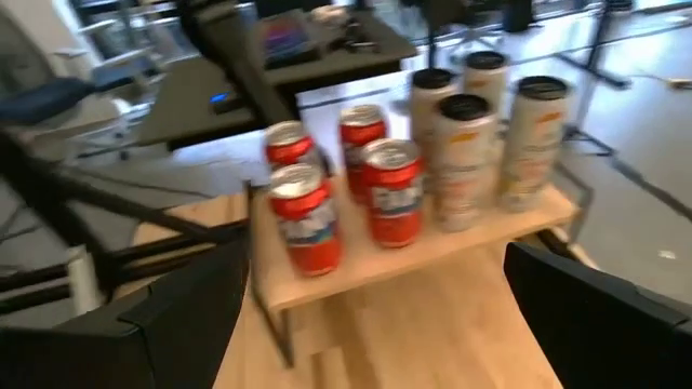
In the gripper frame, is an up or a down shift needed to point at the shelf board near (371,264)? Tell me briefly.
It's down.

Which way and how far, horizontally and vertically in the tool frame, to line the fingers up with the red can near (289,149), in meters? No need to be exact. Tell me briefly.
Move 0.08 meters left and 0.04 meters down.

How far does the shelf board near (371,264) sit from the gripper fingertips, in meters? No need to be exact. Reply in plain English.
Straight-line range from the fingertips to the shelf board near (371,264): 0.31 meters.

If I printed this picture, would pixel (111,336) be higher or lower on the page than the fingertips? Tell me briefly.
In the picture, pixel (111,336) appears lower than the fingertips.

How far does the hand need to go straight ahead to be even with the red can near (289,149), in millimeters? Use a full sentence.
The red can near (289,149) lies ahead of the gripper tips, along the gripper axis, by 299 millimeters.

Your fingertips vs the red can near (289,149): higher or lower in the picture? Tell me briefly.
In the picture, the fingertips appear lower than the red can near (289,149).

